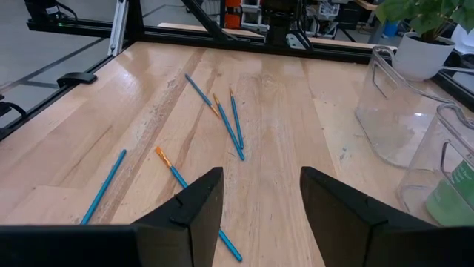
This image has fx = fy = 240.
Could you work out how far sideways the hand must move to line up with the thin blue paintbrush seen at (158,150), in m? 0.112 m to the left or so.
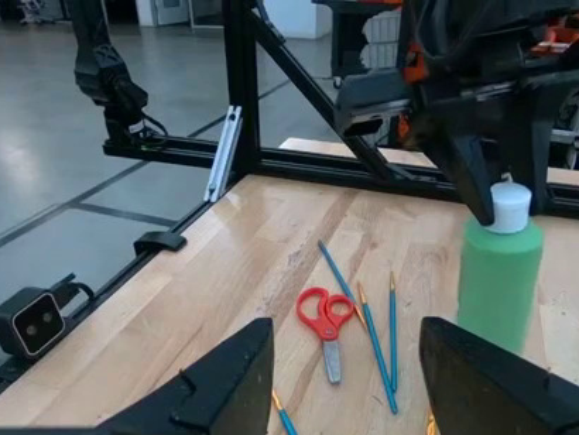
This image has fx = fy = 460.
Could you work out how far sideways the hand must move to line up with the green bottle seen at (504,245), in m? 0.114 m to the right or so.
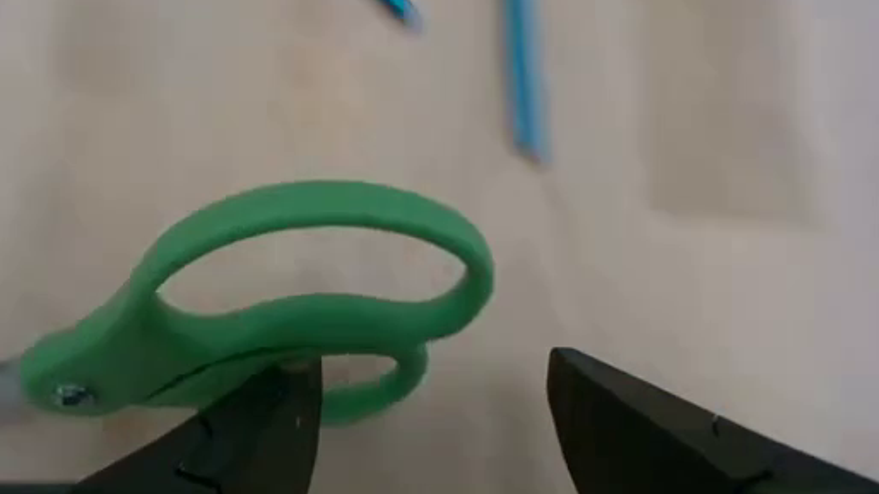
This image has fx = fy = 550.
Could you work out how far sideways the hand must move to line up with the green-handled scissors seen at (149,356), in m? 0.044 m to the left or so.
